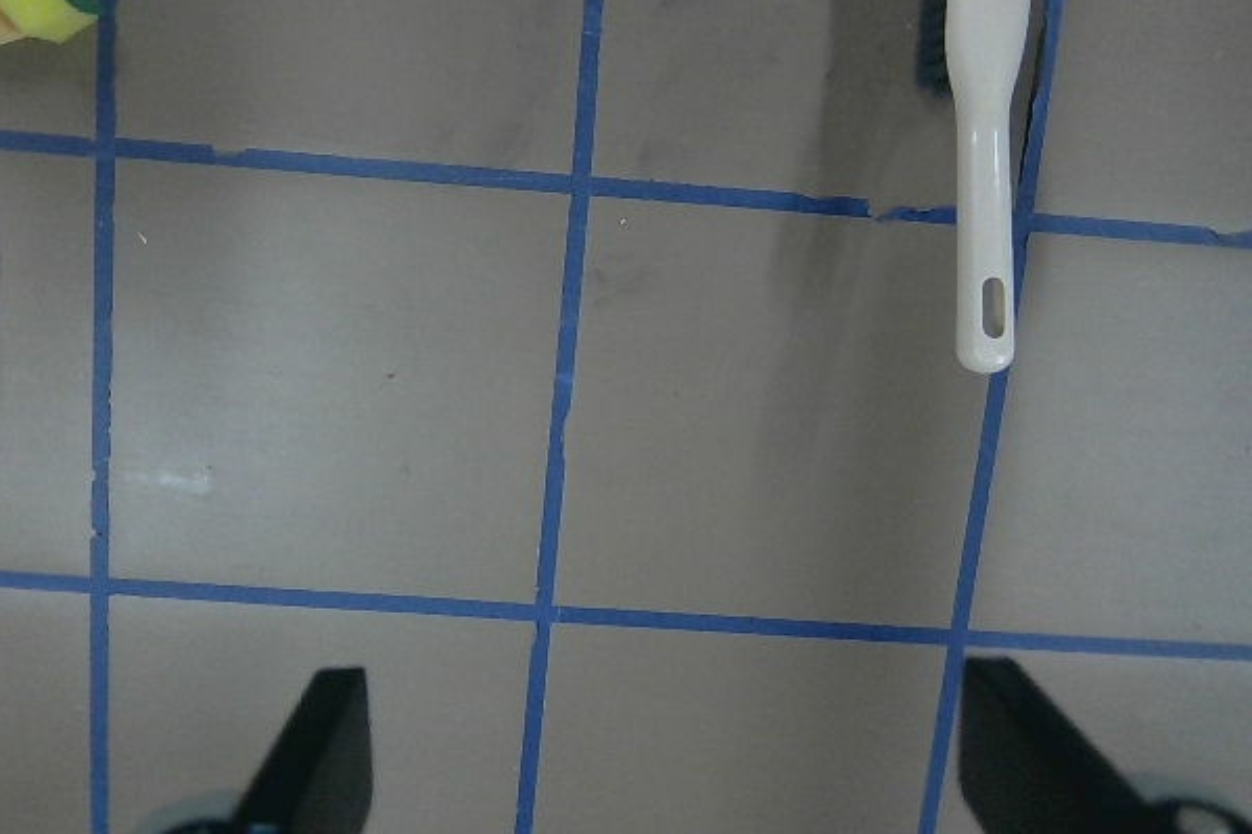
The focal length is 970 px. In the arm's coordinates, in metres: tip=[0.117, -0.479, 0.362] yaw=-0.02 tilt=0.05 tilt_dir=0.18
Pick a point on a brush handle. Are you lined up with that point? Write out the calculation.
Brush handle: pixel (1000, 80)
Spot straight below the gripper: (584, 379)
Error right in the picture ≈ 0.193 m
Error up in the picture ≈ 0.145 m
Picture right, in the arm's axes = (cos(yaw), sin(yaw)) = (cos(-0.02), sin(-0.02)) = (1.000, -0.020)
Picture up, in the arm's axes = (-sin(yaw), cos(yaw)) = (0.020, 1.000)
Move = error right * picture right + error up * picture up = 0.193 * (1.000, -0.020) + 0.145 * (0.020, 1.000) = (0.196, 0.141) m
New position = tip + move = (0.117, -0.479) + (0.196, 0.141) = (0.313, -0.338) m
Distance to move = sqrt(0.196^2 + 0.141^2) = 0.241 m
Lined up (within 0.02 m)? 0.241 >= 0.02, so no
